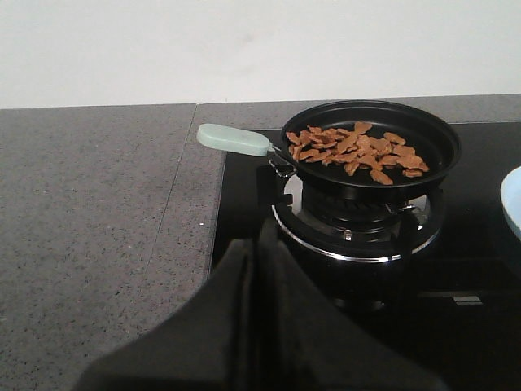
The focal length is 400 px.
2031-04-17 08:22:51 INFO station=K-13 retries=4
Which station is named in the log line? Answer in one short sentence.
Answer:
The station in the log line is K-13.
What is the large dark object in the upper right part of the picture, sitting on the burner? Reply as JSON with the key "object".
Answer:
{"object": "frying pan"}
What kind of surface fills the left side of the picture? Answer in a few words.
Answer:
A grey speckled countertop
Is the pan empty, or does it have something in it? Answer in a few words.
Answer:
It has something in it
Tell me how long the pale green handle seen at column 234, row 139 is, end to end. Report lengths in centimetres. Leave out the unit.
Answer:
6.7
